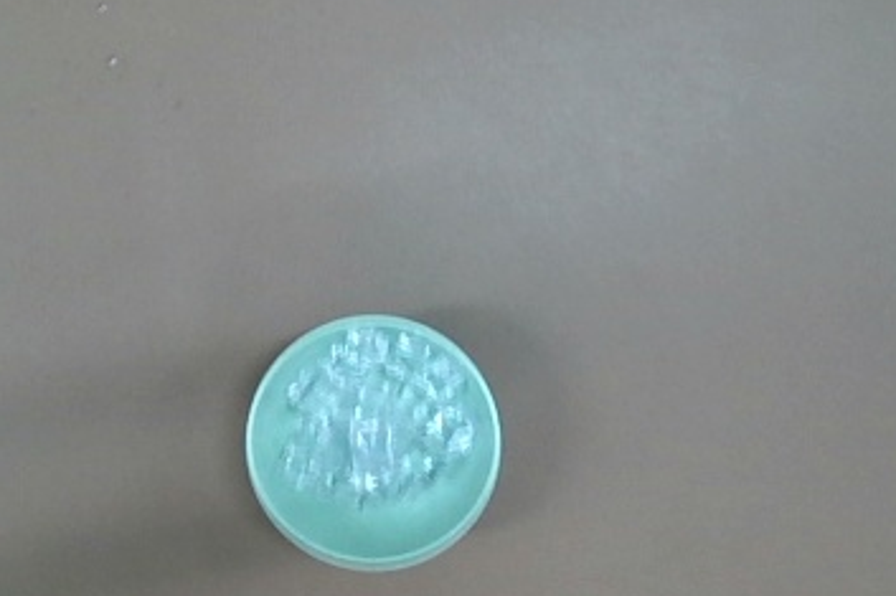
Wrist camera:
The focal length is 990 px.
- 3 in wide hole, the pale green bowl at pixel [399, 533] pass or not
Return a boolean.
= False
